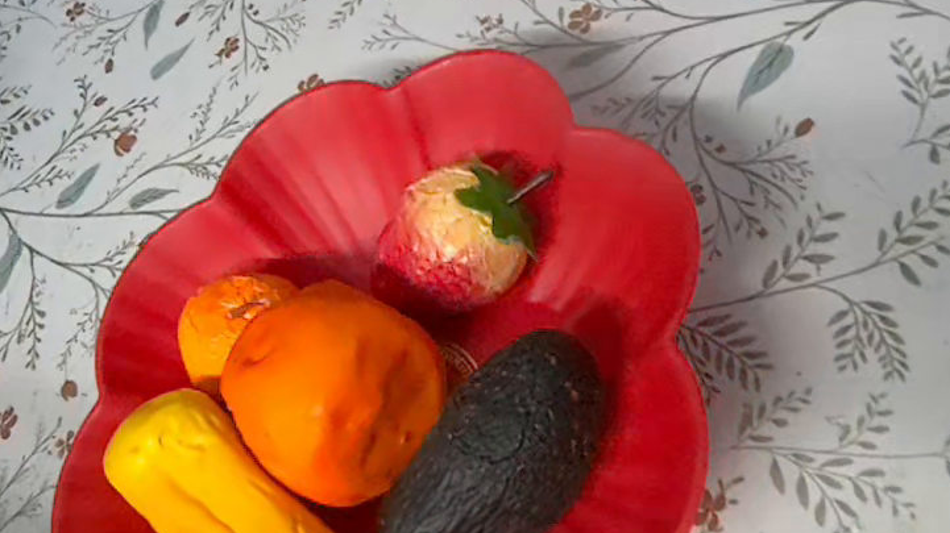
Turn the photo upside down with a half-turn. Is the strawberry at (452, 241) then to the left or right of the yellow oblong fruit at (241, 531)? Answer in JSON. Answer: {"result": "left"}
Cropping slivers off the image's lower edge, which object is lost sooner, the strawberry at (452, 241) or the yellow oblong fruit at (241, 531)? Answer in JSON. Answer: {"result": "the yellow oblong fruit"}
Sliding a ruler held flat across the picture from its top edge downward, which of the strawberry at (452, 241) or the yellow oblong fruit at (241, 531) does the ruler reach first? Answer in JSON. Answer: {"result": "the strawberry"}
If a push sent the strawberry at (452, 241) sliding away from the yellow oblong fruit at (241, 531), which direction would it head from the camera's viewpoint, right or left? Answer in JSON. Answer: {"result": "right"}
